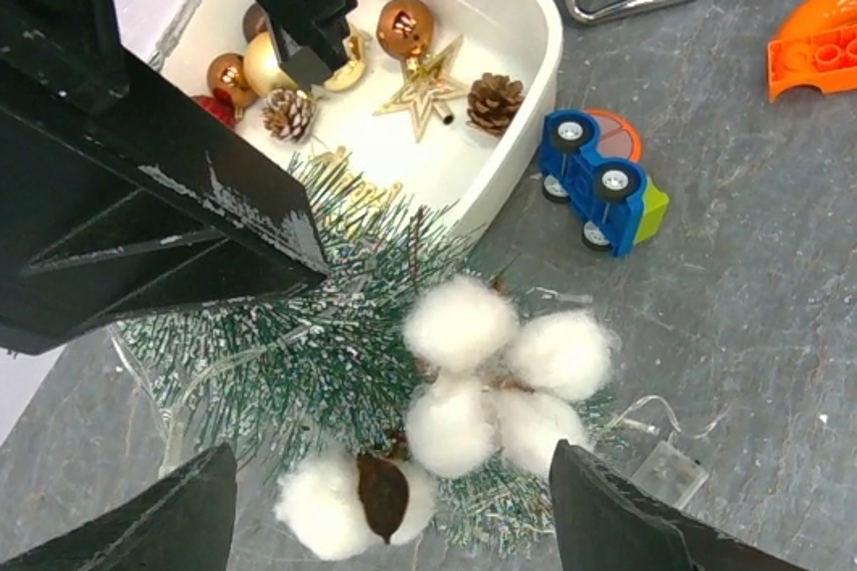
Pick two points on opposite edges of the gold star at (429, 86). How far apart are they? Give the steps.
True size ≈ 7.6 cm
Edges: (412, 117), (460, 35)
Size in the image = √((460 - 412)² + (117 - 35)²) = 95 px
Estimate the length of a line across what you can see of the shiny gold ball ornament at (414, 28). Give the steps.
True size ≈ 4.5 cm
Edges: (378, 28), (434, 28)
Size in the image = 434 - 378 = 56 px
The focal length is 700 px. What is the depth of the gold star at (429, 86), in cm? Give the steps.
Depth = focal length · true size / size in the image = 700 · 7.6 / 95 = 56.0 cm
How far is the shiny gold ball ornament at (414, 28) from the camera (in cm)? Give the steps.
Depth = focal length · true size / size in the image = 700 · 4.5 / 56 = 56.2 cm
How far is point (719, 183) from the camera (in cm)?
45.0
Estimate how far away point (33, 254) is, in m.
0.12
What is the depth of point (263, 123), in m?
0.64
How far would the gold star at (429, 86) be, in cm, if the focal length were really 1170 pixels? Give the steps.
Depth = focal length · true size / size in the image = 1170 · 7.6 / 95 = 93.6 cm
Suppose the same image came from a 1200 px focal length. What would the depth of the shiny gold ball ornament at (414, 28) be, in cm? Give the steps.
Depth = focal length · true size / size in the image = 1200 · 4.5 / 56 = 96.4 cm
